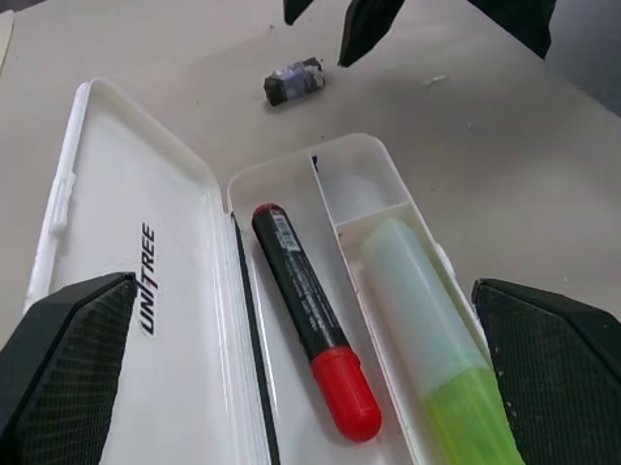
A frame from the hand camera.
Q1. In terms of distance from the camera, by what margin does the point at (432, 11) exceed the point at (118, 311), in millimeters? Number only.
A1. 282

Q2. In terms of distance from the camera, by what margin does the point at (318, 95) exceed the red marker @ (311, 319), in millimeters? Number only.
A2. 132

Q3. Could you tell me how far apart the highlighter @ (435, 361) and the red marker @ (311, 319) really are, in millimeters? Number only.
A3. 49

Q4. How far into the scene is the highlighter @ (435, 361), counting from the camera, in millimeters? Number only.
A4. 182

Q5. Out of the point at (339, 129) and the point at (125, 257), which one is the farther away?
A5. point at (339, 129)

